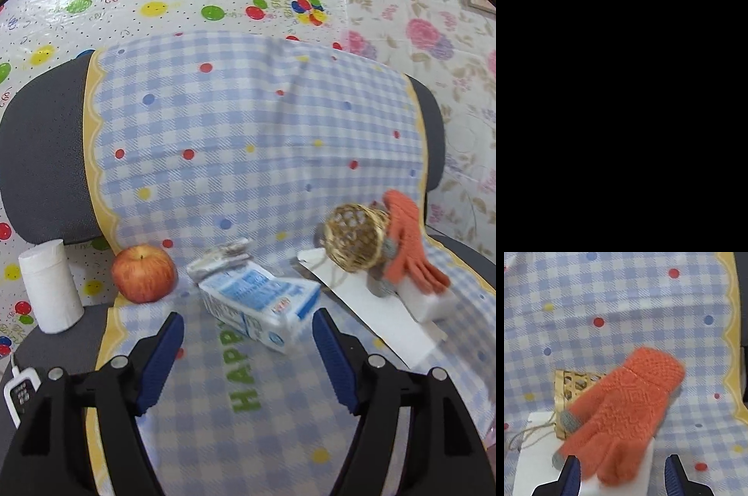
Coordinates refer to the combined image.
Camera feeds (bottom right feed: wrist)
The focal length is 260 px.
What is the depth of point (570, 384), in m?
0.294
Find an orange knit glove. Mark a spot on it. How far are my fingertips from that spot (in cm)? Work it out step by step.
Where the fingertips would meet: at (623, 470), depth: about 12.9 cm
Orange knit glove: at (622, 415), depth: about 27.8 cm
Ahead = object depth - fingertip depth = 27.8 - 12.9 = 14.9 cm
Right of the fingertips: about 0.1 cm
Down from the fingertips: about -1.9 cm
Total distance = sqrt(ahead^2 + right^2 + down^2) = sqrt(14.9^2 + 0.1^2 + (-1.9)^2) = 15.0 cm
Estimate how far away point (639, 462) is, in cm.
24.9
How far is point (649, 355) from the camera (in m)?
0.319
